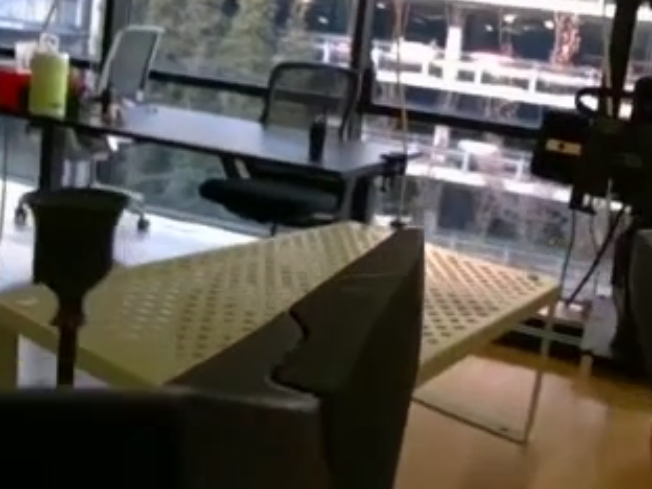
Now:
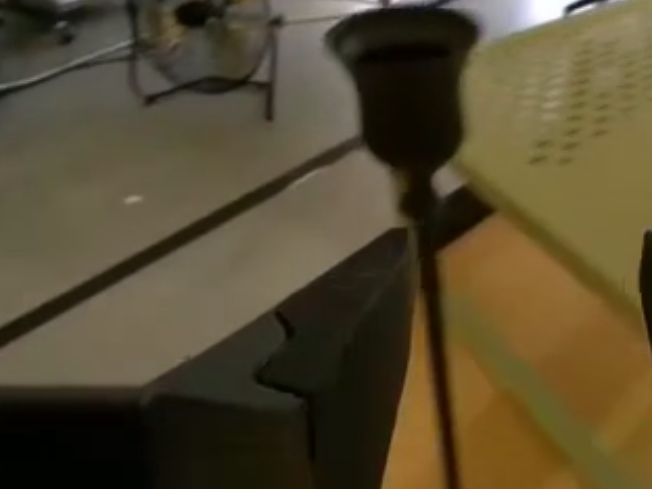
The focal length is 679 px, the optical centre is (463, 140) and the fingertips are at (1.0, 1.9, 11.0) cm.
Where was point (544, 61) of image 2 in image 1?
[171, 282]
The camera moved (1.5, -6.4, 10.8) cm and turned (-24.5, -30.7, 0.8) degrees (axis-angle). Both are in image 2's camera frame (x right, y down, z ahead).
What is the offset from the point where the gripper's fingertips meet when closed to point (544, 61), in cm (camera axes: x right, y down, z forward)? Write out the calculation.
In image 1: (171, 282)
Lens distortion: small
Without the rotation = (171, 282) rotated by (24.5, 30.7, -0.8) degrees = (556, -18)
Disparity in y = -18 − 61 = -79 px
Pixels from centre = -18 − 140 = -158 px
Depth = (focal length × move down − pixels from centre × move ahead) / disparity = (679 × (-6.4) − (-158) × 10.8) / (-79) = (-4345.6 − (-1706.4)) / (-79) = -2639.2 / (-79) = 33.4 cm
Right of the camera = (x − centre x) × depth / focal length = (544 − 463) × 33.4 / 679 = 4.0 cm
Down from the camera = (y − centre y) × depth / focal length = (61 − 140) × 33.4 / 679 = -3.9 cm
Offset = (right, down, depth) − fingertips = (4.0, -3.9, 33.4) − (1.0, 1.9, 11.0) = (3.0, -5.8, 22.4) cm
Between the fingers? no
